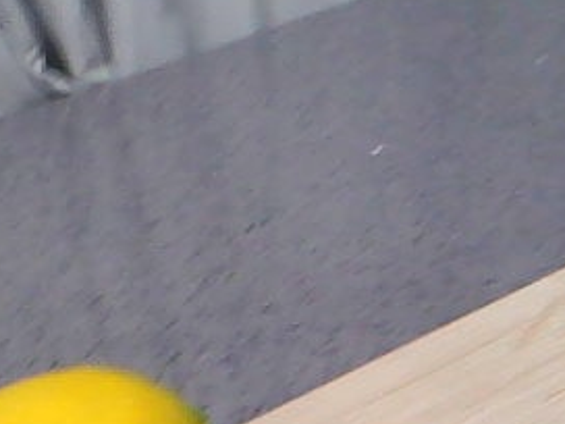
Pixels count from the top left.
what is distance of the spot at (478, 377) to the camera
[millimetres] No need to be exact.
Answer: about 336 mm
Not the pixel distance, the real one: how far is the spot at (509, 77) from the spot at (416, 3)? [millimetres] No need to be exact.
Answer: about 137 mm
Please tell me whether the spot at (509, 77) or the spot at (252, 398) is farther from the camera.
Answer: the spot at (509, 77)
